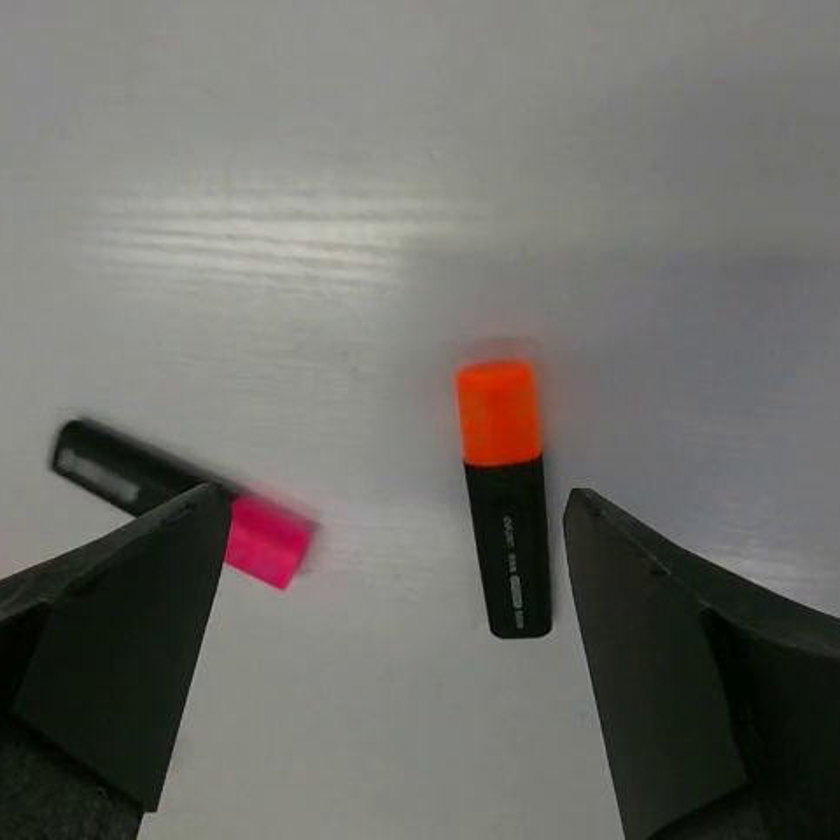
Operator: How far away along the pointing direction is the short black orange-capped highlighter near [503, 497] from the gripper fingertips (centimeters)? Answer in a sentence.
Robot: Counting only the direction the gripper points, the short black orange-capped highlighter near [503, 497] is ahead of the jaw tips by 4.9 centimeters.
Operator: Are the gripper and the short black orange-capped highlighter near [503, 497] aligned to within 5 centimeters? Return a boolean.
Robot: false
